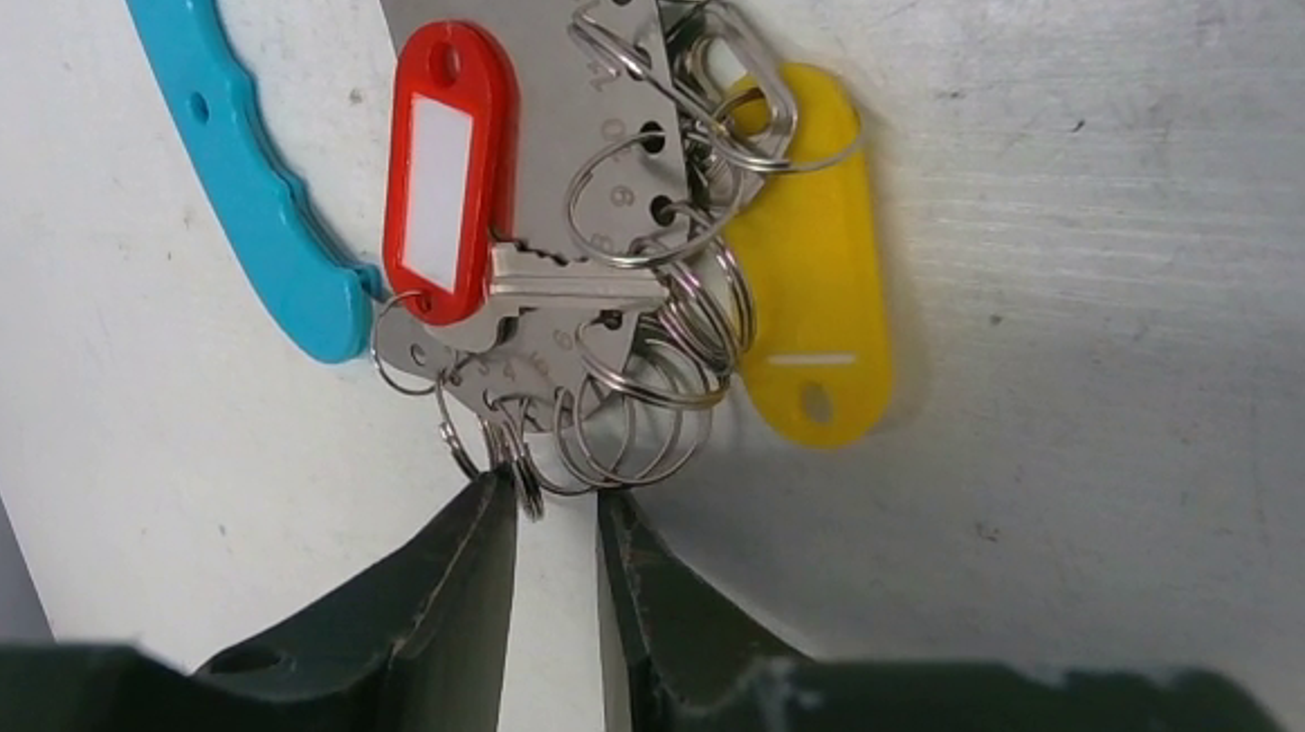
In a mirror-image copy of this picture, where would the yellow tag near <818, 362> be relative to the red tag near <454, 106>: left or right?
left

Measured horizontally, which is nearer the right border of the photo: the red tag near <454, 106> or the yellow tag near <818, 362>?
the yellow tag

